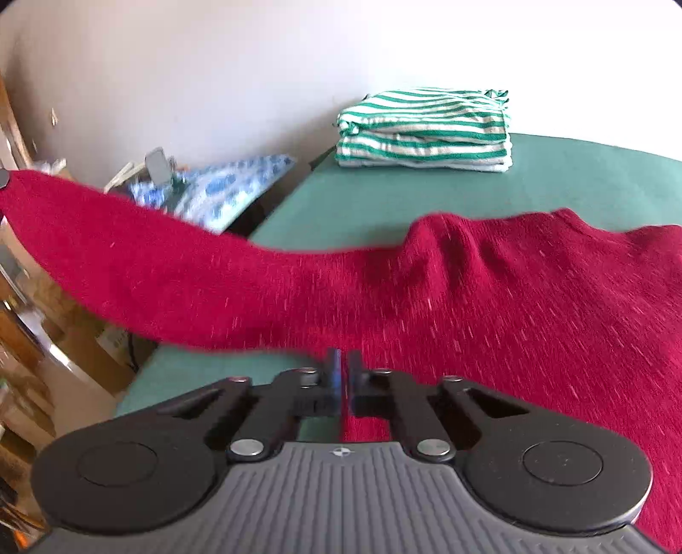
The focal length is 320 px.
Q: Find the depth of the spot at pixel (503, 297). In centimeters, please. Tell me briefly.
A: The z-distance from the camera to the spot at pixel (503, 297) is 22.3 centimeters.
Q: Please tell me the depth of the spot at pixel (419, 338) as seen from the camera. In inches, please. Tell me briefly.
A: The camera sees the spot at pixel (419, 338) at a depth of 8.4 inches.
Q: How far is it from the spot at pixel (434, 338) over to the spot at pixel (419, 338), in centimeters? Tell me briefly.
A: From the spot at pixel (434, 338) to the spot at pixel (419, 338) it is 1.0 centimeters.
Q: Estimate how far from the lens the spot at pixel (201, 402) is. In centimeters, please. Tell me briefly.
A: The spot at pixel (201, 402) lies at roughly 7.6 centimeters from the camera.
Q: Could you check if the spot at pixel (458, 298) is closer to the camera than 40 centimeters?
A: yes
